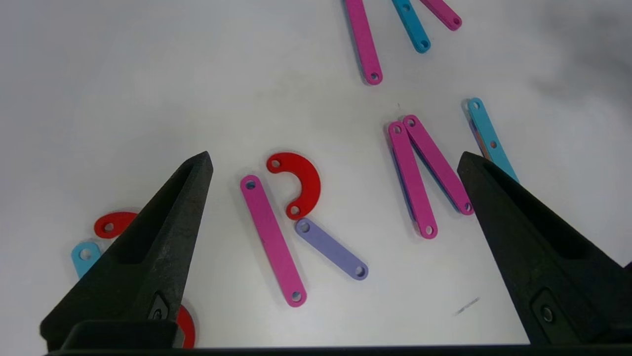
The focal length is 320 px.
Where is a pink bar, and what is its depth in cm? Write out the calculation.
Pixel: (279, 257)
Edge pixels: (246, 176), (299, 305)
Apparent size = √((299 − 246)² + (305 − 176)²) = 139 px
Actual size ≈ 13.1 cm
Distance = focal length × actual size / apparent size = 320 × 13.1 / 139 = 30.2 cm
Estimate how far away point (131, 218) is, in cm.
28.0
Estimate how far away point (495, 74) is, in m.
0.403
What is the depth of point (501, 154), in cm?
37.0
